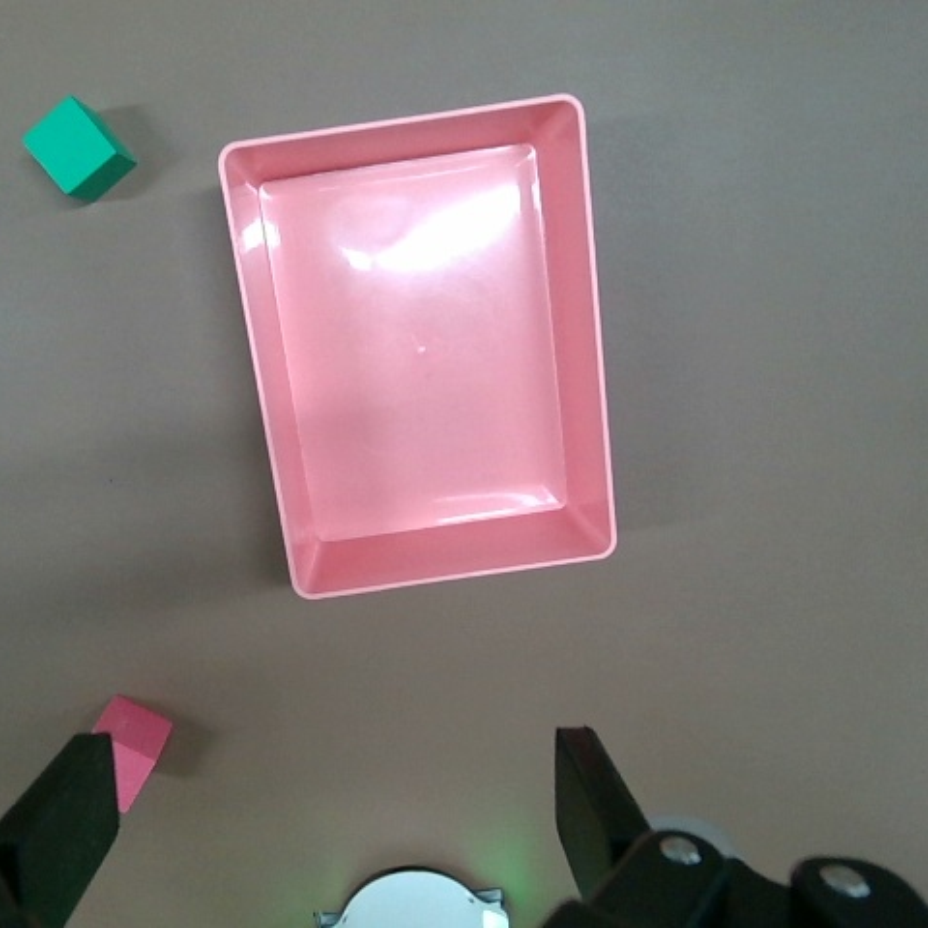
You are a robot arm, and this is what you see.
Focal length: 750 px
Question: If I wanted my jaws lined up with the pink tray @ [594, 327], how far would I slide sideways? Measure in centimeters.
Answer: 15.8 cm right.

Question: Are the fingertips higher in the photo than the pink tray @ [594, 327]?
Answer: No.

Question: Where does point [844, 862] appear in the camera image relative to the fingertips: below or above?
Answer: Below.

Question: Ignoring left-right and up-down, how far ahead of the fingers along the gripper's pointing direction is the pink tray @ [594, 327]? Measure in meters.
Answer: Roughly 0.364 m.

